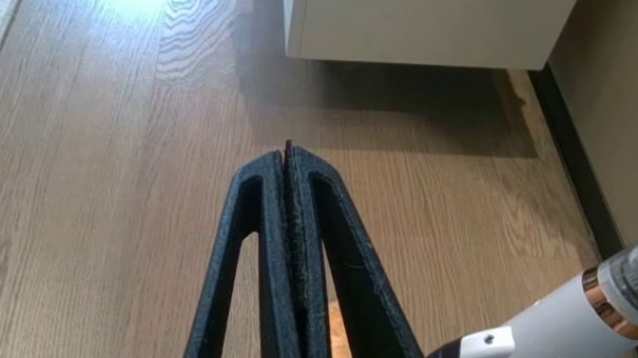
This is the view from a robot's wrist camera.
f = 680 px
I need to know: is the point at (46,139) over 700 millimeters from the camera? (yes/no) Yes.
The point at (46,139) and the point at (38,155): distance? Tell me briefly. Somewhere around 34 millimeters.
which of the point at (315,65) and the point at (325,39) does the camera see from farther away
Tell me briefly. My answer is the point at (315,65).
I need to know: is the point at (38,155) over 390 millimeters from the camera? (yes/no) Yes.
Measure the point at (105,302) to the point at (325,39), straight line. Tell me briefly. It comes to 467 millimeters.
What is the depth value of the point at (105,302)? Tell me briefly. Maybe 796 millimeters.
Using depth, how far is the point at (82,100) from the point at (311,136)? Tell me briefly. Roughly 358 millimeters in a straight line.
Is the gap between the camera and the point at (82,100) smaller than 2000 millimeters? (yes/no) Yes.
